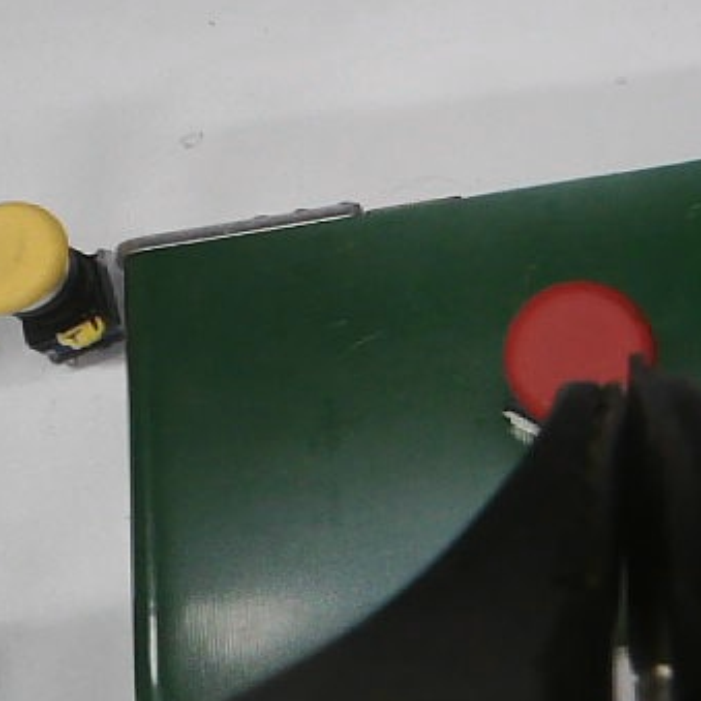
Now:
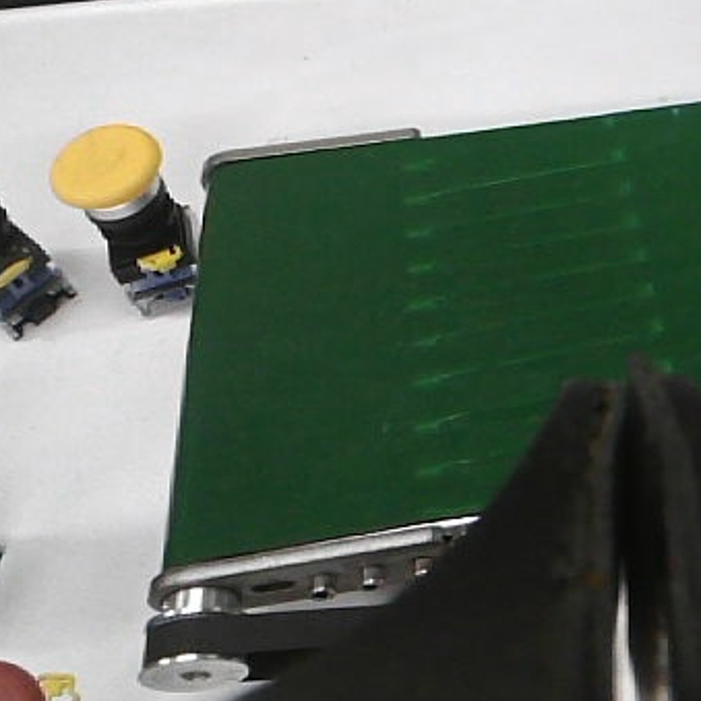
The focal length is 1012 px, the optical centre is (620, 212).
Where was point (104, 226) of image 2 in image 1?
[15, 315]
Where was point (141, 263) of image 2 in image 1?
[61, 339]
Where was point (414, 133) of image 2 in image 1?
[354, 209]
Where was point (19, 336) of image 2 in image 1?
out of view
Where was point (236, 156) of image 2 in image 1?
[152, 244]
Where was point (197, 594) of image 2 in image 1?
out of view
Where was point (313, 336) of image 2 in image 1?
[265, 475]
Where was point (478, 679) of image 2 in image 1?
on the gripper
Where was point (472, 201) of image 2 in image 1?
[424, 298]
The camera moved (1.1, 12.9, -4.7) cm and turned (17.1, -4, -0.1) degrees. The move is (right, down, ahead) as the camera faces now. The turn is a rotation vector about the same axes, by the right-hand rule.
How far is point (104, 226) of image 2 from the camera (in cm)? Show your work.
Same point in image 1: (15, 315)
Lens distortion: small
Without the rotation = (15, 315) rotated by (-17.1, 4, 0.1) degrees = (65, 628)
Parallax in y = 628 - 226 = 402 px
Pixels from centre = 628 - 212 = 416 px
Depth = (focal length * move down - pixels from centre * move ahead) / parallax = (1012 * 12.9 - 416 * (-4.7)) / 402 = (13054.8 - (-1955.2)) / 402 = 15010 / 402 = 37.3 cm
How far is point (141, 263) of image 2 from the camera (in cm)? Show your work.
Same point in image 1: (61, 339)
Lens distortion: small
Without the rotation = (61, 339) rotated by (-17.1, 4, 0.1) degrees = (107, 656)
Parallax in y = 656 - 263 = 393 px
Pixels from centre = 656 - 212 = 444 px
Depth = (focal length * move down - pixels from centre * move ahead) / parallax = (1012 * 12.9 - 444 * (-4.7)) / 393 = (13054.8 - (-2086.8)) / 393 = 15141.6 / 393 = 38.5 cm
